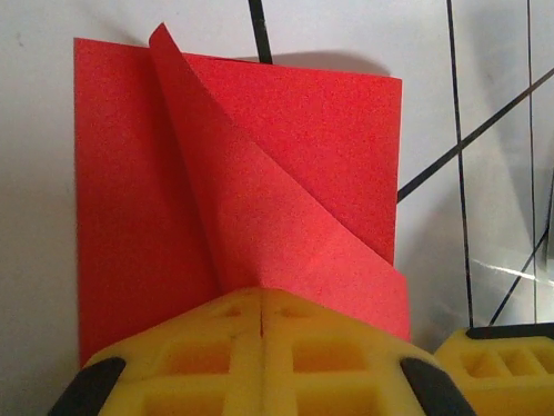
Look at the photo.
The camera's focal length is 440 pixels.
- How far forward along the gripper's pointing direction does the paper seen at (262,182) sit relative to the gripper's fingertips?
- 1.1 cm
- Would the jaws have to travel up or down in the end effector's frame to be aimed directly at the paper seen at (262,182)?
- up
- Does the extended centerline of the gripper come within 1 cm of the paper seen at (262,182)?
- no
